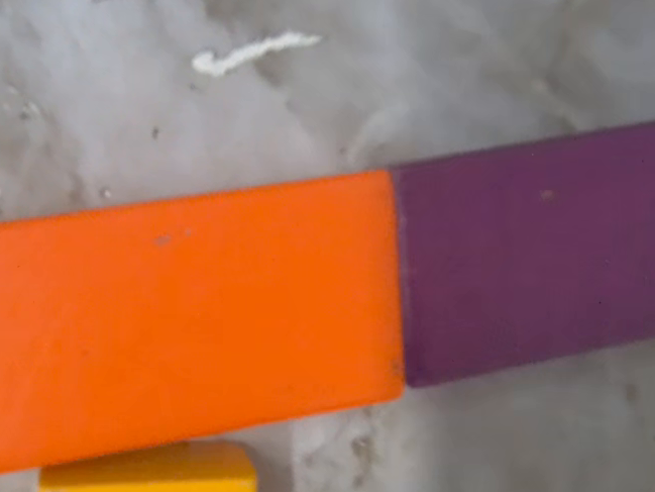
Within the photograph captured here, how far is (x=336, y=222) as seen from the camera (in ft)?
0.298

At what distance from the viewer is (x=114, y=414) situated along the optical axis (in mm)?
81

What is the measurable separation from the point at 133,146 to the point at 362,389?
45 mm

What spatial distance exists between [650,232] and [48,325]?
0.084m

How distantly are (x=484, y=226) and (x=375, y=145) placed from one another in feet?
0.067

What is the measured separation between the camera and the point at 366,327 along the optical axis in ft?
0.305

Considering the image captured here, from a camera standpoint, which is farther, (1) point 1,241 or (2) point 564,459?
(2) point 564,459

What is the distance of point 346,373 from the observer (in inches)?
3.63

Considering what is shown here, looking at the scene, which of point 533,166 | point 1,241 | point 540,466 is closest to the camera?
point 1,241

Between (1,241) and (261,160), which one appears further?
(261,160)

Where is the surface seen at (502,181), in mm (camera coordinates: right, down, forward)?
(22, -7, 99)

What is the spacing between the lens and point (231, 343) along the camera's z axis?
8.6cm

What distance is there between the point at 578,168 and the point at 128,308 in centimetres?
6.4

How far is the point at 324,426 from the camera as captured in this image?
107 millimetres

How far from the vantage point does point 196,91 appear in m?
0.098

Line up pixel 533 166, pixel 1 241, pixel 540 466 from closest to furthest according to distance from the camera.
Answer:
pixel 1 241 → pixel 533 166 → pixel 540 466

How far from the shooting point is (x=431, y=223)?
0.313ft

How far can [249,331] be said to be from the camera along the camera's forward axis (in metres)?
0.087

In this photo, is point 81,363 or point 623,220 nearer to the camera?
point 81,363

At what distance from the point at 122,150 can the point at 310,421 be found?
4.8 cm

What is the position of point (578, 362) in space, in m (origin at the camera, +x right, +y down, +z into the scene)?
(0.041, 0.019, 0.122)

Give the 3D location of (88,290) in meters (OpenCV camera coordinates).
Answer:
(-0.029, 0.005, 0.080)

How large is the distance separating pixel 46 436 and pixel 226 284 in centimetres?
2.9
